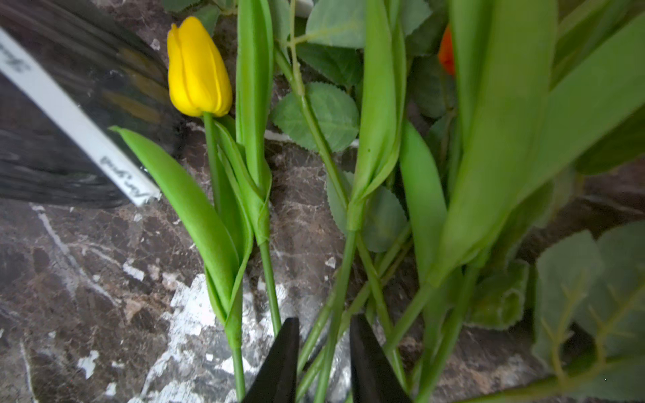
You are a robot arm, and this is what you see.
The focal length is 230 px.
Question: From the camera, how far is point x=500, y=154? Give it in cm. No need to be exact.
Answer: 8

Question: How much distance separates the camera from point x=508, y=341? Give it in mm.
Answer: 123

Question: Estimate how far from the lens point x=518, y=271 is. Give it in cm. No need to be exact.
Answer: 10

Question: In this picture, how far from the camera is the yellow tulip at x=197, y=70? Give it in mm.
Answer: 119

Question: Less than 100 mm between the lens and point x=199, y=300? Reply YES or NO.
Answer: NO.

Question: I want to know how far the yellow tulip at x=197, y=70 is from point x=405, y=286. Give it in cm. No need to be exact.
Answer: 16

